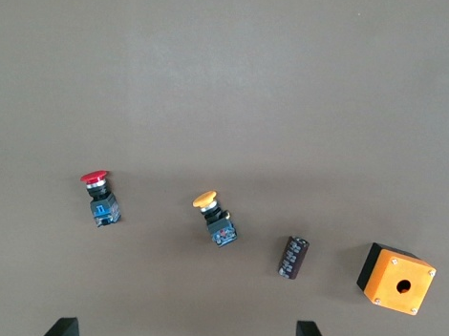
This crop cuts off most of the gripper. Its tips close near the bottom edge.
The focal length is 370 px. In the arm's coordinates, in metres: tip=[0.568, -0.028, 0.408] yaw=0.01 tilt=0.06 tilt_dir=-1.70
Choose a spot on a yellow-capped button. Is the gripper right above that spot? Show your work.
Yellow-capped button: at (203, 200)
Where the gripper would land: (207, 188)
Offset right in the picture ≈ -0.005 m
Offset up in the picture ≈ -0.014 m
Picture right, in the arm's axes = (cos(yaw), sin(yaw)) = (cos(0.01), sin(0.01)) = (1.000, 0.010)
Picture up, in the arm's axes = (-sin(yaw), cos(yaw)) = (-0.010, 1.000)
Move = offset right · picture right + offset up · picture up = -0.005 · (1.000, 0.010) + (-0.014) · (-0.010, 1.000) = (-0.005, -0.014) m
New position = tip + move = (0.568, -0.028) + (-0.005, -0.014) = (0.563, -0.042) m
Length of the move = √((-0.005)² + (-0.014)²) = 0.015 m
Lined up (within 0.02 m)? 0.015 < 0.02, so yes
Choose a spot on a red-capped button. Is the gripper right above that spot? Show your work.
Red-capped button: at (95, 177)
Where the gripper would land: (207, 188)
Offset right in the picture ≈ -0.162 m
Offset up in the picture ≈ 0.024 m
Picture right, in the arm's axes = (cos(yaw), sin(yaw)) = (cos(0.01), sin(0.01)) = (1.000, 0.010)
Picture up, in the arm's axes = (-sin(yaw), cos(yaw)) = (-0.010, 1.000)
Move = offset right · picture right + offset up · picture up = -0.162 · (1.000, 0.010) + 0.024 · (-0.010, 1.000) = (-0.162, 0.022) m
New position = tip + move = (0.568, -0.028) + (-0.162, 0.022) = (0.406, -0.006) m
Length of the move = √((-0.162)² + 0.022²) = 0.163 m
Lined up (within 0.02 m)? 0.163 ≥ 0.02, so no
